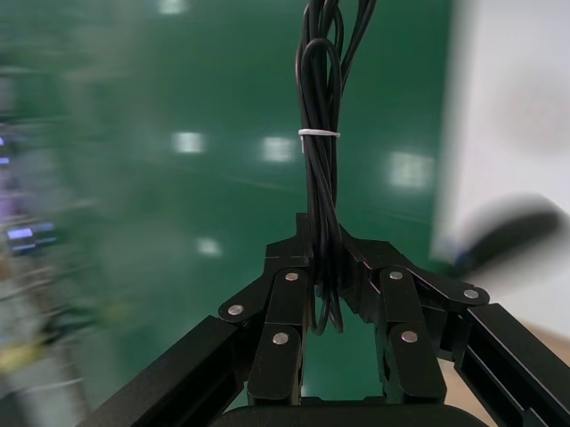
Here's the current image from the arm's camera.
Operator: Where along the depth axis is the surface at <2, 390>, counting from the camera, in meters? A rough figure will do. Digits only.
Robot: 3.05
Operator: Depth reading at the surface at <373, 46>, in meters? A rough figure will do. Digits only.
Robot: 0.43
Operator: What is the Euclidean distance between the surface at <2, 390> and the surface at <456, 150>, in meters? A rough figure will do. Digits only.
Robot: 3.87
